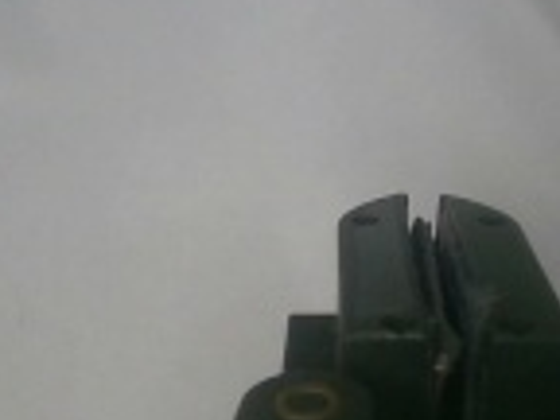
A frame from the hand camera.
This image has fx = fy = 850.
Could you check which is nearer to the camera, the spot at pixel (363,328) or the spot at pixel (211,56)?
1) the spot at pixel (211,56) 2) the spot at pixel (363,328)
2
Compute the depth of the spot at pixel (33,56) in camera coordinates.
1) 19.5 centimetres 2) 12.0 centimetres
1
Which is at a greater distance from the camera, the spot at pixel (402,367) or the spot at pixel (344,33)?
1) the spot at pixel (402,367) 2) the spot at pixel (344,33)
2
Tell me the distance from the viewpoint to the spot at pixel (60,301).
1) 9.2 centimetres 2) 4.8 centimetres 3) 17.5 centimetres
3
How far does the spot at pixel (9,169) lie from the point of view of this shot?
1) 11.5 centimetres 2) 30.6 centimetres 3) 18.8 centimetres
3
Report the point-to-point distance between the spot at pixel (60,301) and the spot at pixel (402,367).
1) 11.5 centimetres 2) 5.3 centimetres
1
